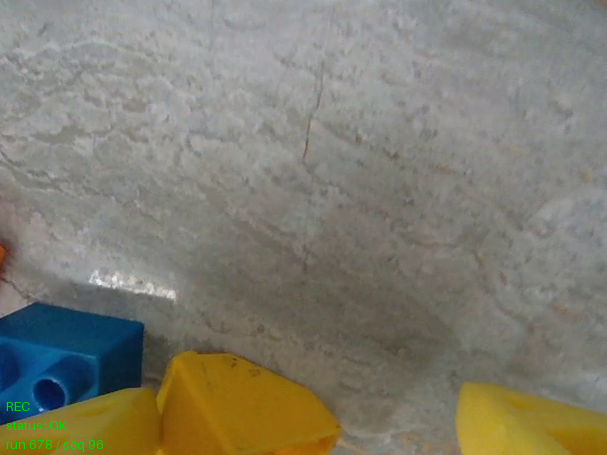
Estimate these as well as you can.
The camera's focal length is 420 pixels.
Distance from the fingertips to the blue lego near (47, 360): 5.8 centimeters.
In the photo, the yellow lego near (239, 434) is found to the left of the gripper.
